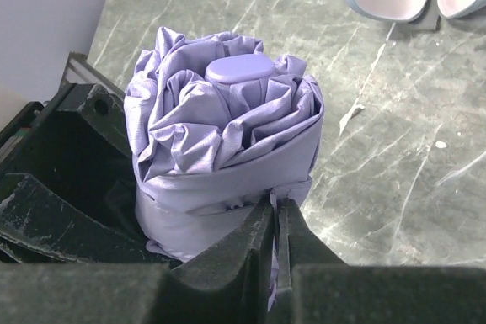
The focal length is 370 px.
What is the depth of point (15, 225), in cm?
12.4
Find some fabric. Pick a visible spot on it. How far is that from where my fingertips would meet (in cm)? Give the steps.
Where the fingertips would meet: at (277, 206), depth ≈ 14.9 cm
Fabric: at (223, 138), depth ≈ 10.5 cm
Forward = object depth - fingertip depth = 10.5 - 14.9 = -4.4 cm
Right of the fingertips ≈ -1.4 cm
Down from the fingertips ≈ -2.5 cm
Straight-line distance = sqrt(forward^2 + right^2 + down^2) = sqrt((-4.4)^2 + (-1.4)^2 + (-2.5)^2) = 5.3 cm
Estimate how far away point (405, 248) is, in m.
0.298
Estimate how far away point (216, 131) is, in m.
0.105
